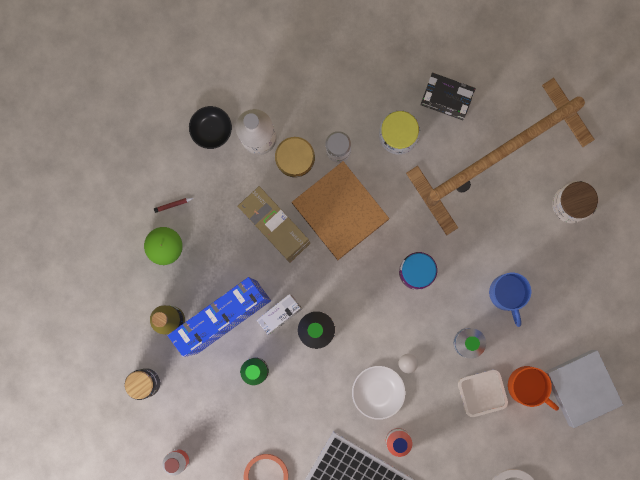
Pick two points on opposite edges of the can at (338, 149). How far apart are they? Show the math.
Actual span ≈ 6.4 cm
Endpoints: (338, 131), (338, 161)
Span in pixels = 161 - 131 = 30 px
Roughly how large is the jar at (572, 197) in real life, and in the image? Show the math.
Actual span ≈ 7.8 cm
Endpoints: (566, 185), (583, 219)
Span in pixels = √((583 - 566)² + (219 - 185)²) = 38 px
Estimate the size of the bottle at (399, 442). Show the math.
Actual span ≈ 5.2 cm
Endpoints: (386, 442), (411, 442)
Span in pixels = 411 - 386 = 25 px
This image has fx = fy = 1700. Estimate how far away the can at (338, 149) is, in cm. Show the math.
Distance = focal length × actual span / span in pixels = 1700 × 6.4 / 30 = 362.7 cm
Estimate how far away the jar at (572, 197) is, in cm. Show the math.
Distance = focal length × actual span / span in pixels = 1700 × 7.8 / 38 = 348.9 cm
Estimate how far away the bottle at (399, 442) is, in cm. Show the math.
Distance = focal length × actual span / span in pixels = 1700 × 5.2 / 25 = 353.6 cm
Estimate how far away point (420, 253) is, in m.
3.513
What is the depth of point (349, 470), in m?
3.604
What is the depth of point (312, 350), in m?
3.635
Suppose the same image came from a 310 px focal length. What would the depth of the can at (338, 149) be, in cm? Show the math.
Distance = focal length × actual span / span in pixels = 310 × 6.4 / 30 = 66.1 cm
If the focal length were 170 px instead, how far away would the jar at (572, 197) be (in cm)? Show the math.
Distance = focal length × actual span / span in pixels = 170 × 7.8 / 38 = 34.9 cm
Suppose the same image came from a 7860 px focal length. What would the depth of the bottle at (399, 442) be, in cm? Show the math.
Distance = focal length × actual span / span in pixels = 7860 × 5.2 / 25 = 1634.9 cm
